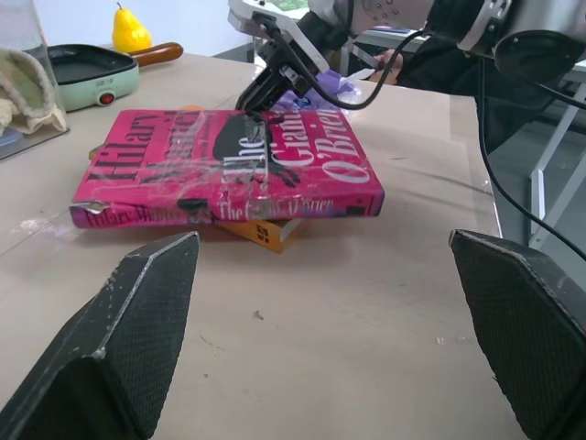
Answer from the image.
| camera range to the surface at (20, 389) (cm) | 5.4 |
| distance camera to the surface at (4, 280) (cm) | 26.3 |
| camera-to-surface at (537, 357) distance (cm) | 6.6 |
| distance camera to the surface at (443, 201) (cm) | 37.3 |
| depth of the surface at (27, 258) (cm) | 28.1 |
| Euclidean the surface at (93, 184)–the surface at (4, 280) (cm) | 9.4 |
